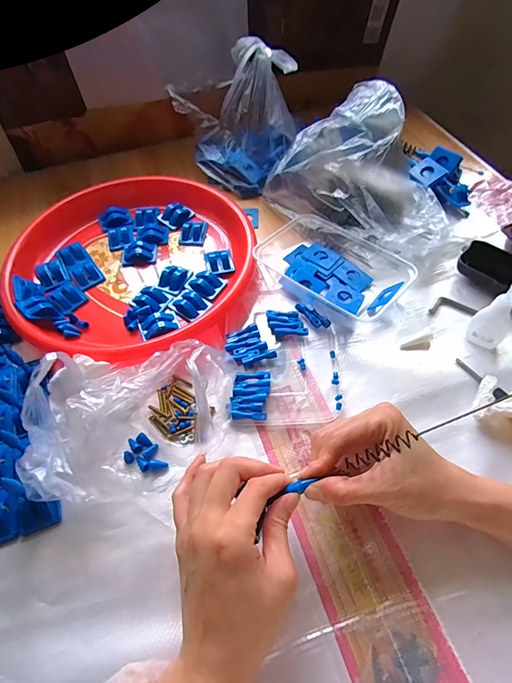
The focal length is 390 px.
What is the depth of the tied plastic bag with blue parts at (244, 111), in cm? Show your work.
Endpoints: (245, 37), (245, 199)
Real size ≈ 22.5 cm
Apparent size = 199 - 37 = 162 px
Depth = focal length · real size / apparent size = 390 · 22.5 / 162 = 54.2 cm
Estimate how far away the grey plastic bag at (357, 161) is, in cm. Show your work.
Endpoints: (304, 127), (418, 265)
Real size ≈ 22.3 cm
Apparent size = √((418 - 304)² + (265 - 127)²) = 179 px
Depth = focal length · real size / apparent size = 390 · 22.3 / 179 = 48.6 cm
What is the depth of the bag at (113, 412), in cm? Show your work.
Endpoints: (22, 412), (216, 412)
Real size ≈ 17.6 cm
Apparent size = 216 - 22 = 194 px
Depth = focal length · real size / apparent size = 390 · 17.6 / 194 = 35.4 cm
